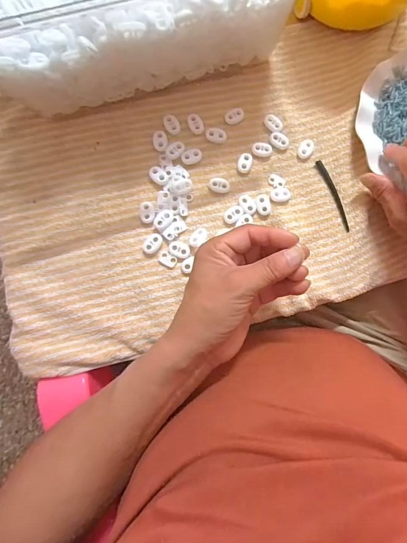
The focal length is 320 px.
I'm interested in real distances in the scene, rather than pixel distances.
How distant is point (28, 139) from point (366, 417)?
1.366 feet

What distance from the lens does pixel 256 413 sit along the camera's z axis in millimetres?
260

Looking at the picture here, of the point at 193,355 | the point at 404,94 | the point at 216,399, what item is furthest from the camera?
the point at 404,94

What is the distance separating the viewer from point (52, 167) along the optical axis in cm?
36.4

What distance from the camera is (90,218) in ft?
1.164

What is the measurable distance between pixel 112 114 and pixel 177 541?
1.232 feet

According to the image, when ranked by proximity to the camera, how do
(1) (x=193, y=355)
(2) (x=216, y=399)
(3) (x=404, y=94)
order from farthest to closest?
(3) (x=404, y=94), (2) (x=216, y=399), (1) (x=193, y=355)

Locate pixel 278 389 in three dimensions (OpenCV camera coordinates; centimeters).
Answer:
(6.5, 9.8, 27.3)

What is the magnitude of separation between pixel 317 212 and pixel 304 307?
10.6 cm

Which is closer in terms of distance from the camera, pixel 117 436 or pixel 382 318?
pixel 117 436

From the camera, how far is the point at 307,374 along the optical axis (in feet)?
0.916

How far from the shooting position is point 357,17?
1.023ft

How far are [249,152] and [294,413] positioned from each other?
0.865 ft

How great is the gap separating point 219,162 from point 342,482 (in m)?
0.305

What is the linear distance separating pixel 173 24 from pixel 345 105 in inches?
8.10

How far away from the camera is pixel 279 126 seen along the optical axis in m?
0.343

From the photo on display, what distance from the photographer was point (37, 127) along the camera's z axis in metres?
0.362

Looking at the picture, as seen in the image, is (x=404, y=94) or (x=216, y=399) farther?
(x=404, y=94)

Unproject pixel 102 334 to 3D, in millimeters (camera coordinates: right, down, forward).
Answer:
(-96, 60, 347)

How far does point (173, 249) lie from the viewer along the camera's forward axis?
346 mm

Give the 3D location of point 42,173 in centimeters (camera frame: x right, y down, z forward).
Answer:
(-16.4, -10.5, 36.4)

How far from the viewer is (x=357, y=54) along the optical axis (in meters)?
0.344

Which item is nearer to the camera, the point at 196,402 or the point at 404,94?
the point at 196,402
